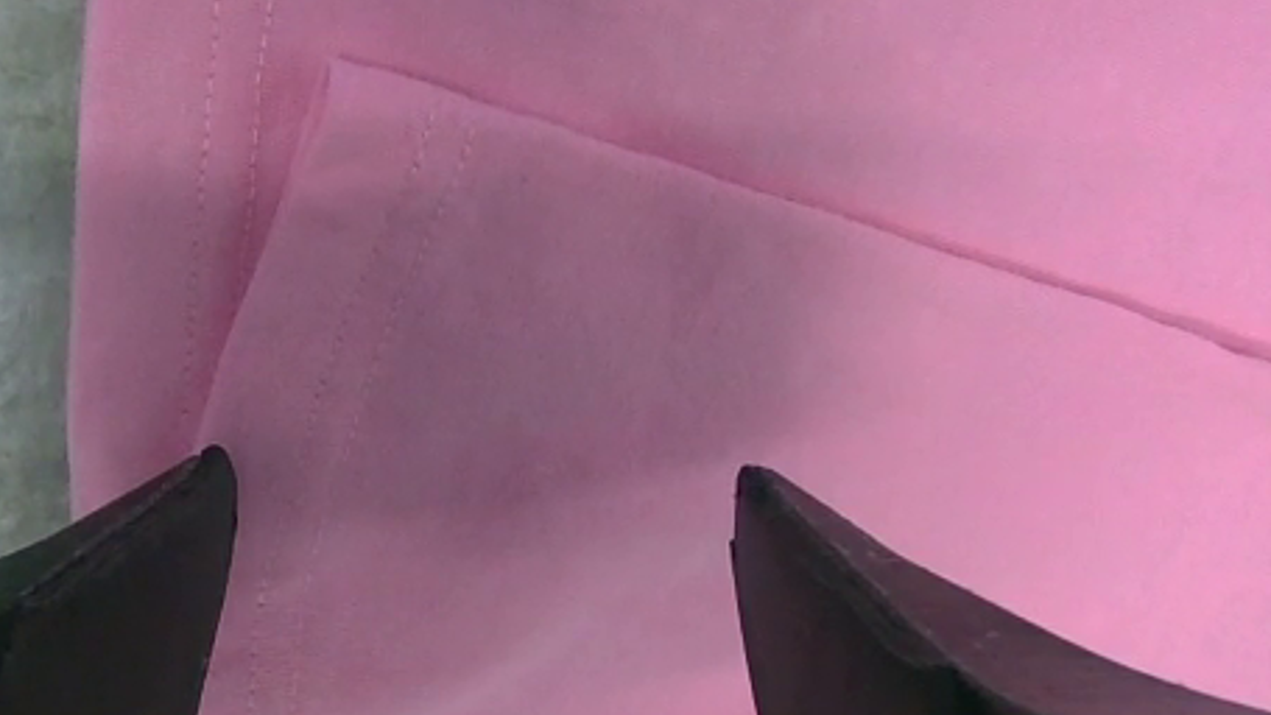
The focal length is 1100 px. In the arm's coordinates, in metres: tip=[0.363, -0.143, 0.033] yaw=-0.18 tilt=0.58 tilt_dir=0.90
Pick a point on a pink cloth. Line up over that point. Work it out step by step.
Pink cloth: pixel (948, 40)
Where the gripper would land: (450, 430)
Gap right in the picture ~ 0.077 m
Gap up in the picture ~ 0.055 m
Picture right, in the arm's axes = (cos(yaw), sin(yaw)) = (cos(-0.18), sin(-0.18)) = (0.984, -0.179)
Picture up, in the arm's axes = (-sin(yaw), cos(yaw)) = (0.179, 0.984)
Move = gap right * picture right + gap up * picture up = 0.077 * (0.984, -0.179) + 0.055 * (0.179, 0.984) = (0.086, 0.040) m
New position = tip + move = (0.363, -0.143) + (0.086, 0.040) = (0.449, -0.103) m
Distance to move = sqrt(0.086**2 + 0.040**2) = 0.095 m
Already lined up (within 0.02 m)? 0.095 >= 0.02, so no
